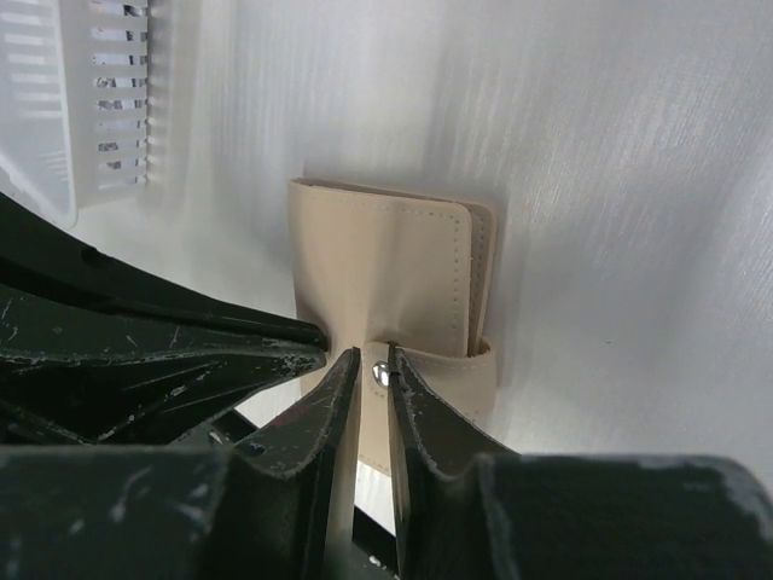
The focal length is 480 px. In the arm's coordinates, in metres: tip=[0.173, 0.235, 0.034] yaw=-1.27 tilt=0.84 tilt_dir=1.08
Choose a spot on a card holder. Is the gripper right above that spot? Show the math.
Card holder: at (387, 272)
Going straight down, the gripper lands at: (396, 346)
Offset right in the image ≈ -0.003 m
Offset up in the image ≈ 0.025 m
Image right, in the arm's axes = (cos(yaw), sin(yaw)) = (cos(-1.27), sin(-1.27)) = (0.296, -0.955)
Image up, in the arm's axes = (-sin(yaw), cos(yaw)) = (0.955, 0.296)
Move = offset right × image right + offset up × image up = -0.003 × (0.296, -0.955) + 0.025 × (0.955, 0.296) = (0.023, 0.010) m
Target = tip + move = (0.173, 0.235) + (0.023, 0.010) = (0.196, 0.245) m
Distance to move = √(0.023² + 0.010²) = 0.025 m
Lined up (within 0.02 m)? 0.025 ≥ 0.02, so no
